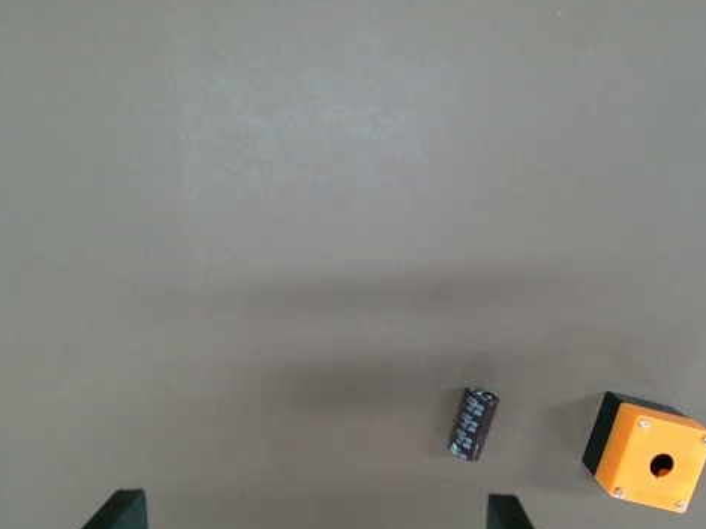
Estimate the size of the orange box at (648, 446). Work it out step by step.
Physical size: about 9.2 cm
Opposite edges: (628, 501), (664, 406)
Size in pixels = sqrt((664 - 628)^2 + (501 - 406)^2) = 102 px
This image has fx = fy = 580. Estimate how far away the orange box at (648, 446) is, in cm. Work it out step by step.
Distance from the camera = focal length * physical size / size in pixels = 580 * 9.2 / 102 = 52.3 cm
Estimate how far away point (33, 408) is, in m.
0.539
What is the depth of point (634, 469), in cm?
49.8
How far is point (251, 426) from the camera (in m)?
0.546
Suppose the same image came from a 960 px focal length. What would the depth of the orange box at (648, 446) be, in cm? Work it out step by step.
Distance from the camera = focal length * physical size / size in pixels = 960 * 9.2 / 102 = 86.6 cm
